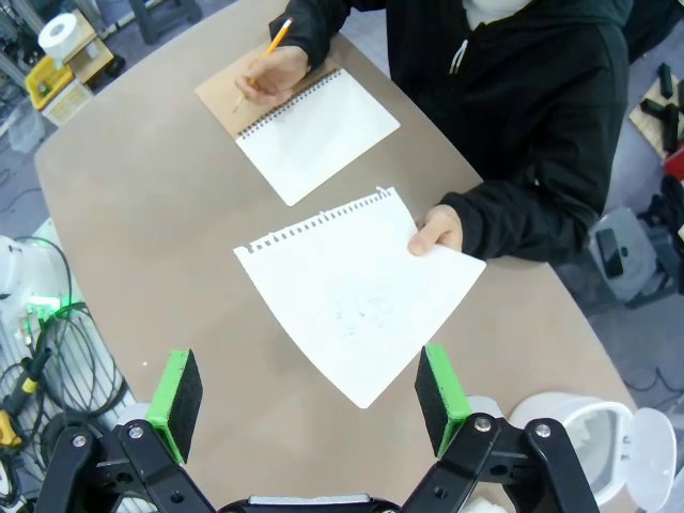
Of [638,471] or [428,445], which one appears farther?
[428,445]

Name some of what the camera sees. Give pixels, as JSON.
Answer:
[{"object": "paper", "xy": [358, 290]}]

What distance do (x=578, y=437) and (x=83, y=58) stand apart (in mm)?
2220

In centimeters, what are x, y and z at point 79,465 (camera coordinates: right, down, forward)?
(-6.5, 4.9, 7.1)

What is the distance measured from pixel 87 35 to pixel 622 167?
262.6 cm

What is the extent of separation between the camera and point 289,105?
563mm

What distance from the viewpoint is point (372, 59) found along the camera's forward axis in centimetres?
158.7

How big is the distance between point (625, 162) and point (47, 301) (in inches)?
88.14

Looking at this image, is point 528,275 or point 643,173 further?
point 643,173

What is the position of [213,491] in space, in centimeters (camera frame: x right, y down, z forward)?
(-18.3, 31.7, 46.3)

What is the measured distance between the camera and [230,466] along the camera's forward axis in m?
0.470

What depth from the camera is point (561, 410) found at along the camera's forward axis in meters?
0.375

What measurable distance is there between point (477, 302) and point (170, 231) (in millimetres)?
448

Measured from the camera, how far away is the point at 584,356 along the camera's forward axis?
1.605ft

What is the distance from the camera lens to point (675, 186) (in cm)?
97.7

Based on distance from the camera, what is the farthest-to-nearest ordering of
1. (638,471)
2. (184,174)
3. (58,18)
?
1. (58,18)
2. (184,174)
3. (638,471)

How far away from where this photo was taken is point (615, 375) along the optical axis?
0.482 meters

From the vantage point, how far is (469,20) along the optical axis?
1.408 feet
